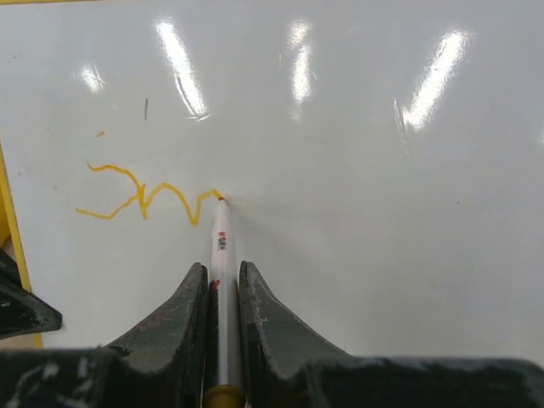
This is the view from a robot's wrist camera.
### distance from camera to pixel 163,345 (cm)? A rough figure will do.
7 centimetres

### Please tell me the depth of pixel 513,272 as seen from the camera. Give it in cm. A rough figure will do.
20 centimetres

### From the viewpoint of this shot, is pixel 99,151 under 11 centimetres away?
Nope

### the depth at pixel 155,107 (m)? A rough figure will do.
0.20 metres

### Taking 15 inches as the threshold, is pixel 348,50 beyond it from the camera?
Nope

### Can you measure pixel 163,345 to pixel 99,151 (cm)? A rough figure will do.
17 centimetres

